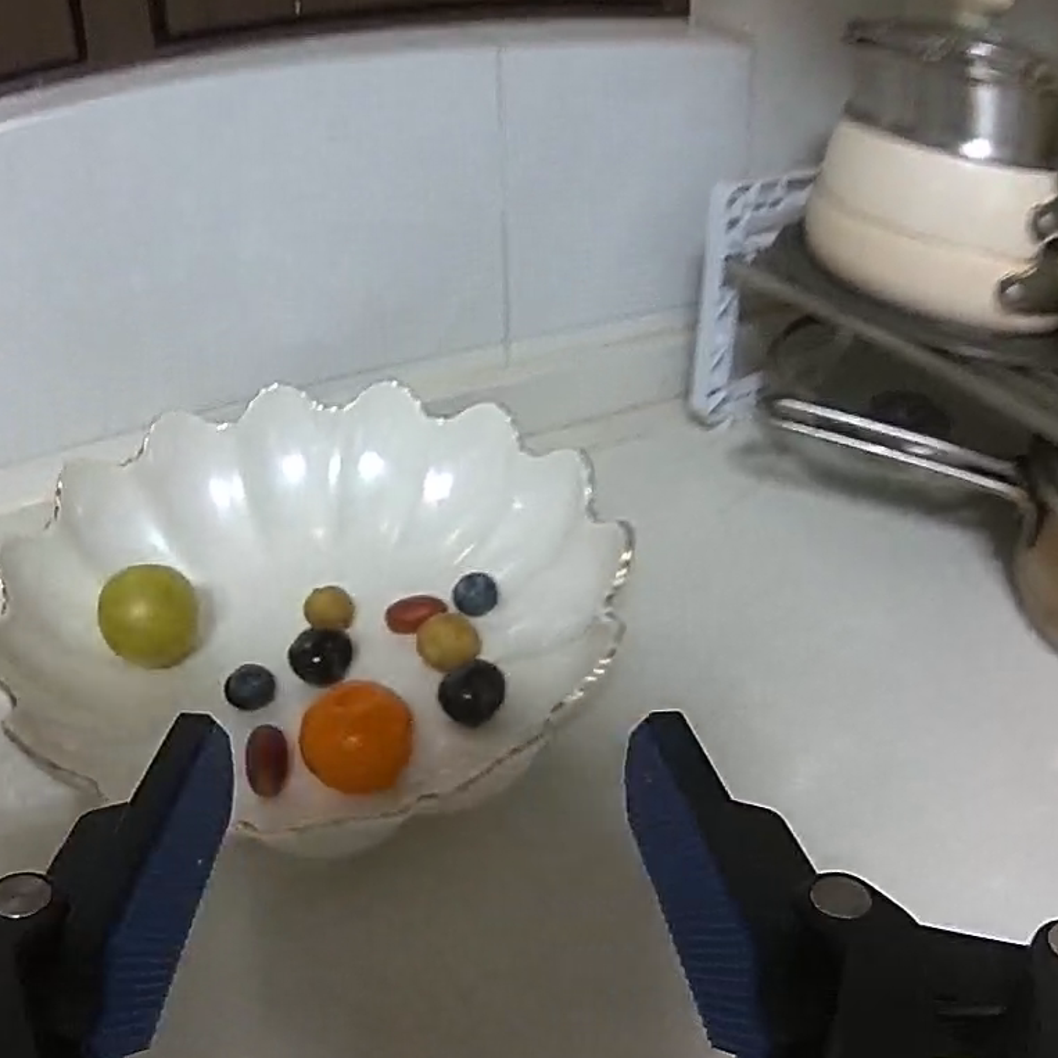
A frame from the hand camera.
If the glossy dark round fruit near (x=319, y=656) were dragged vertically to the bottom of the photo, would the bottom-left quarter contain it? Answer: yes
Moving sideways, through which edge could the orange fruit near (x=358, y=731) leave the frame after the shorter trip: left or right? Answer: left
